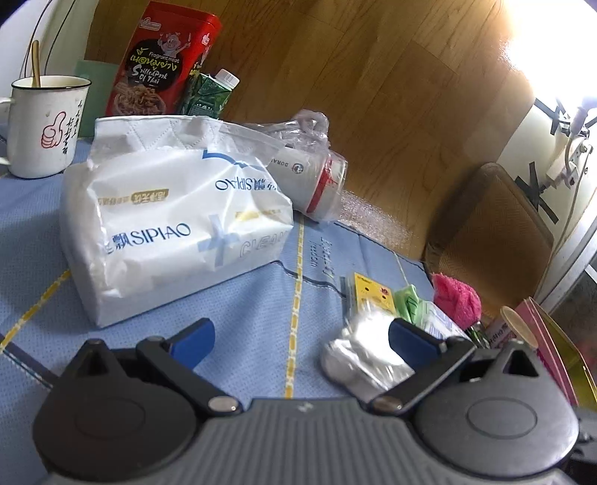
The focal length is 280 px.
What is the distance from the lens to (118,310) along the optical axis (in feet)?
0.367

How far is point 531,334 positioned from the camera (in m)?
0.296

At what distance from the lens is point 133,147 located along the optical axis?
0.109 m

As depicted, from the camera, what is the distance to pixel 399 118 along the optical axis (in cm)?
37.8

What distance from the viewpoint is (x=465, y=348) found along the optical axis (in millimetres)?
79

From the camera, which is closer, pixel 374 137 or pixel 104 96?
pixel 104 96

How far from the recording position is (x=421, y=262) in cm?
45.4

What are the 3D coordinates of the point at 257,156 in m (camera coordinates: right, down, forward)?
(-0.035, -0.074, 0.195)

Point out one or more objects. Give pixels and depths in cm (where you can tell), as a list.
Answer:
- brown chair [484,231]: 44.7 cm
- enamel mug [44,127]
- shiny clear packet [365,350]
- white SIPIAO tissue pack [171,224]: 13.2 cm
- green carton [209,93]: 25.0 cm
- blue tablecloth [261,297]: 19.3 cm

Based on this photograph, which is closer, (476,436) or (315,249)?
(476,436)

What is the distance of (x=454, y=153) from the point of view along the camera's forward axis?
0.408m

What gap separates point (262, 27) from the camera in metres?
0.294

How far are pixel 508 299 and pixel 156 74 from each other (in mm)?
742

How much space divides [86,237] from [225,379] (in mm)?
98

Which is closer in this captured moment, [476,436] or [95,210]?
[476,436]

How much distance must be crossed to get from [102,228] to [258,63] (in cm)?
35.2

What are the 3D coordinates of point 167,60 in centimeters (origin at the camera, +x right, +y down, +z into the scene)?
(-14.6, -20.7, 21.4)

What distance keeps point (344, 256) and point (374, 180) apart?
18.3 cm
